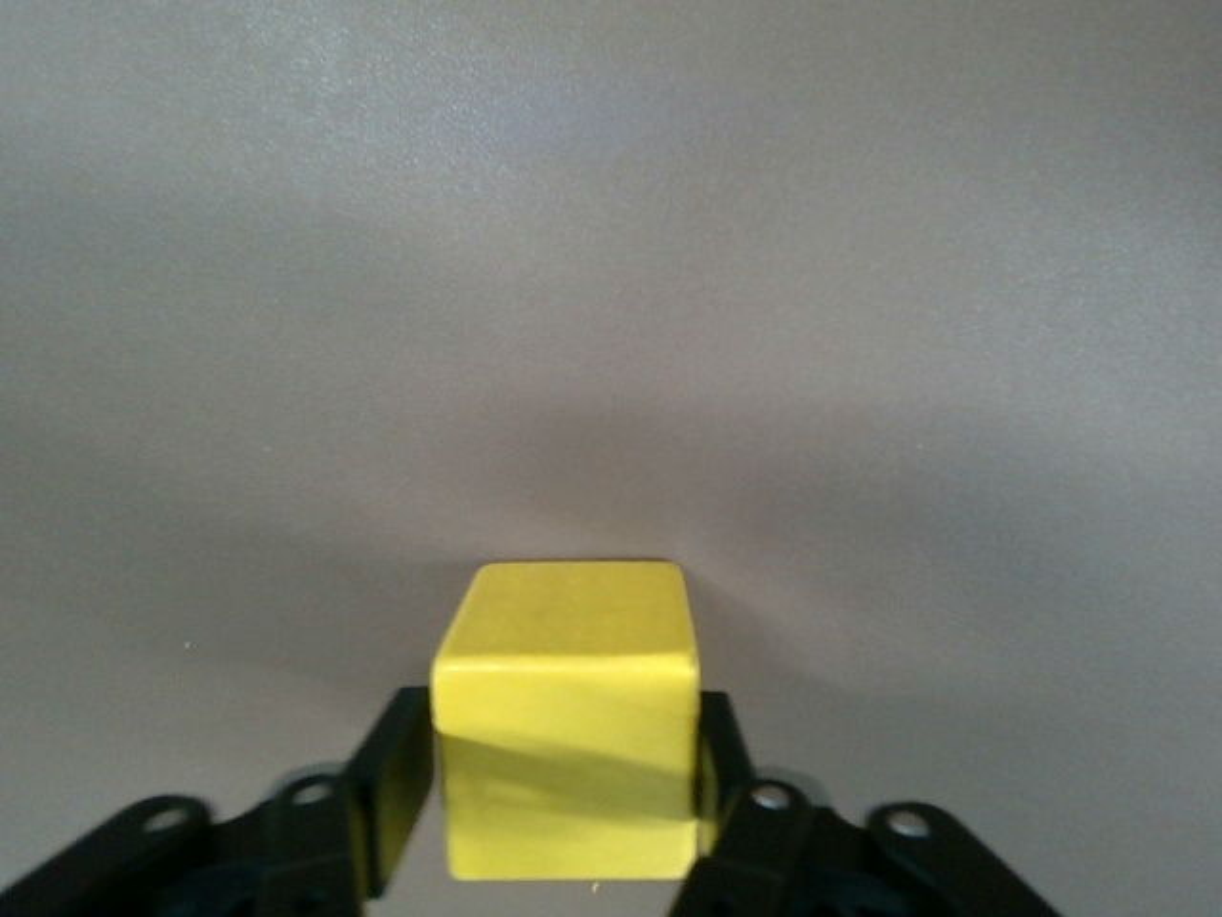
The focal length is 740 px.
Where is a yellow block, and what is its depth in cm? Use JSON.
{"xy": [566, 669], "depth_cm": 13.6}
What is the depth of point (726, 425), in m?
0.173
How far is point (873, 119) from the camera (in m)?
0.156
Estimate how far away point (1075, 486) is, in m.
0.174
